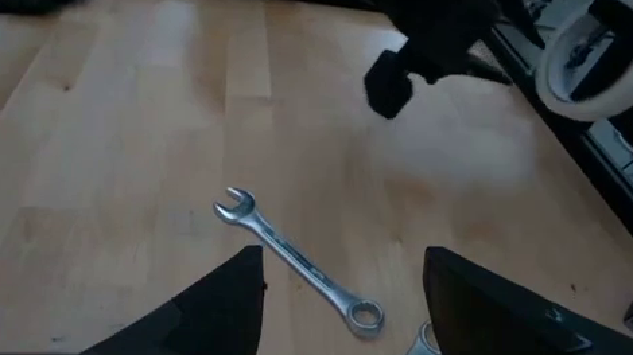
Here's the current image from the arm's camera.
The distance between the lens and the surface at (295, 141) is 14.7 in.
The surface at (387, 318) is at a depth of 10.6 in.
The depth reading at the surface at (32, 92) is 13.8 in.
